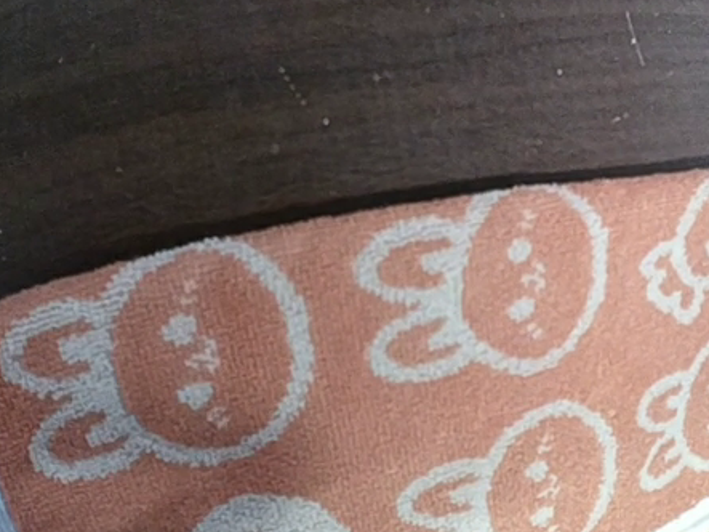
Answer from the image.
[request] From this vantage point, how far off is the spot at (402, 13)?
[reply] ~0.128 metres
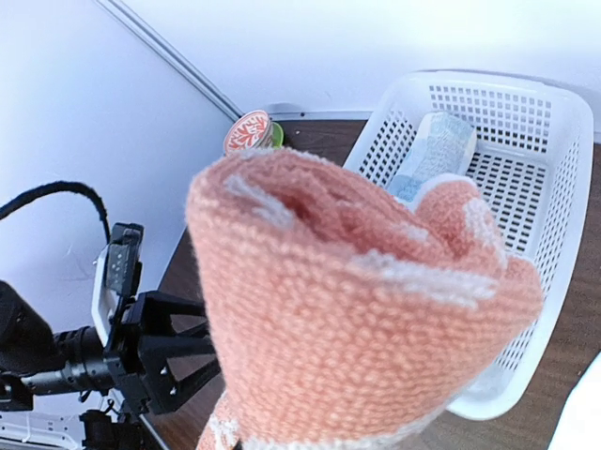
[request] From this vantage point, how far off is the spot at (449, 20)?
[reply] ~0.299 metres
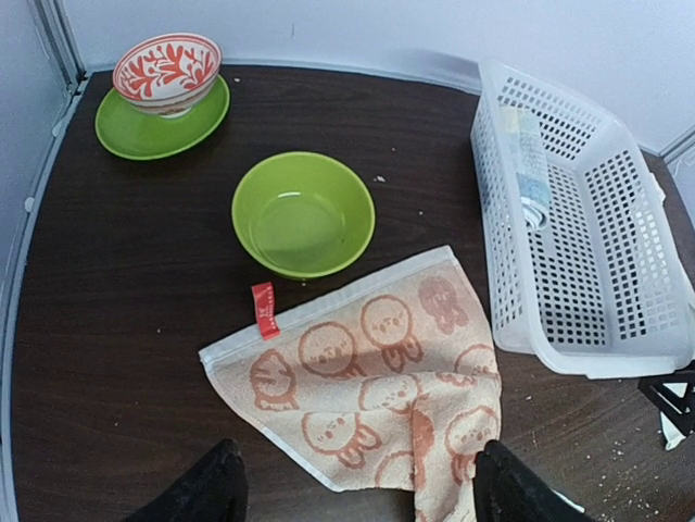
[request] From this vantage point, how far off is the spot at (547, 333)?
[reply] ~0.352 metres
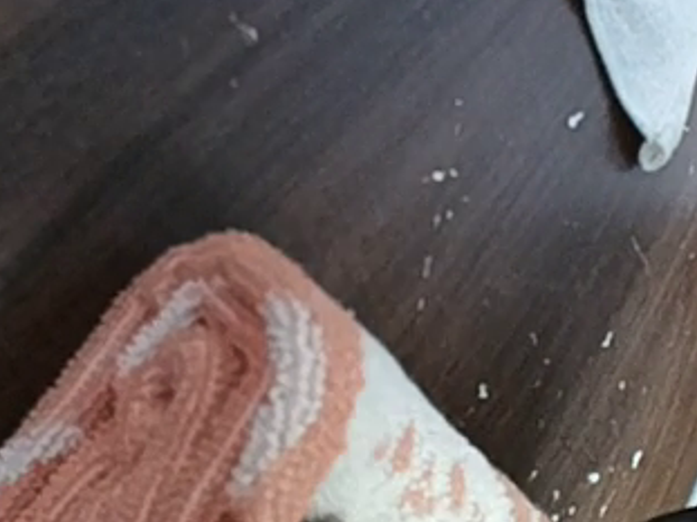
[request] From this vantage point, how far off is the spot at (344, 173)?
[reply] ~0.130 metres
